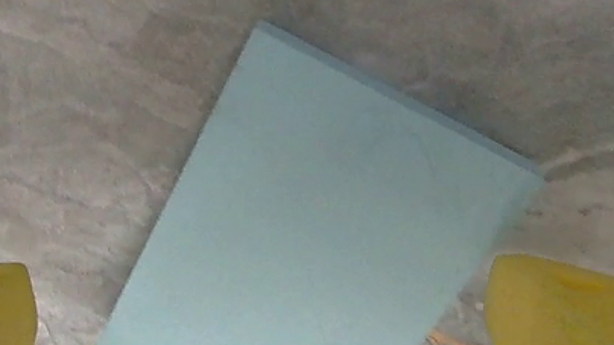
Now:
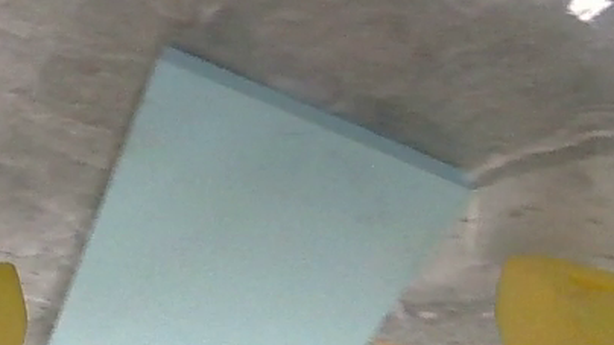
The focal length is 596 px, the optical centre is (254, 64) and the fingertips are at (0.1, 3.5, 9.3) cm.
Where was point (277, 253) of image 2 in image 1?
[344, 228]
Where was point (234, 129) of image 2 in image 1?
[317, 99]
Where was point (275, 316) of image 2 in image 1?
[335, 292]
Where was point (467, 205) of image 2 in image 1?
[535, 198]
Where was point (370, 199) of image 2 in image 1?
[440, 183]
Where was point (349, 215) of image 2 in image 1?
[419, 196]
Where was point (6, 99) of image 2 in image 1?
[100, 52]
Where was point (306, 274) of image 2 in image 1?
[370, 252]
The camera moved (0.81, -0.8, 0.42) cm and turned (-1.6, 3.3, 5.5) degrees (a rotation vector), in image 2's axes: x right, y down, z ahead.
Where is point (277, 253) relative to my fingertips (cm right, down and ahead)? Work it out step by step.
In image 1: (344, 228)
Lens distortion: small
Without the rotation = (344, 228) rotated by (1.6, -3.3, -5.5) degrees = (323, 201)
Disparity in y = 201 - 253 = -52 px
Pixels from centre = 201 - 64 = 137 px
Depth = (focal length × move down - pixels from centre × move ahead) / disparity = (596 × (-0.8) - 137 × 0.42) / (-52) = (-476.8 - 57.54) / (-52) = -534.34 / (-52) = 10.3 cm
Right of the camera = (x - centre x) × depth / focal length = (277 - 254) × 10.3 / 596 = 0.4 cm
Down from the camera = (y - centre y) × depth / focal length = (253 - 64) × 10.3 / 596 = 3.3 cm
From the fingertips = (right, down, depth) - fingertips = (0.4, 3.3, 10.3) - (0.1, 3.5, 9.3) = (0.3, -0.2, 1.0) cm
Is that point where the fingertips would close? maybe
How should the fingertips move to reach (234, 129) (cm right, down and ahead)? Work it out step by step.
In image 1: (317, 99)
Lens distortion: small
Without the rotation = (317, 99) rotated by (1.6, -3.3, -5.5) degrees = (285, 78)
Disparity in x = 285 - 234 = 51 px
Pixels from centre = 285 - 254 = 31 px
Depth = (focal length × move right - pixels from centre × move ahead) / disparity = (596 × 0.81 - 31 × 0.42) / 51 = (482.76 - 13.02) / 51 = 469.74 / 51 = 9.2 cm
Right of the camera = (x - centre x) × depth / focal length = (234 - 254) × 9.2 / 596 = -0.3 cm
Down from the camera = (y - centre y) × depth / focal length = (129 - 64) × 9.2 / 596 = 1.0 cm
From the fingertips = (right, down, depth) - fingertips = (-0.3, 1.0, 9.2) - (0.1, 3.5, 9.3) = (-0.4, -2.5, -0.1) cm
Is that point where the fingertips would close? no
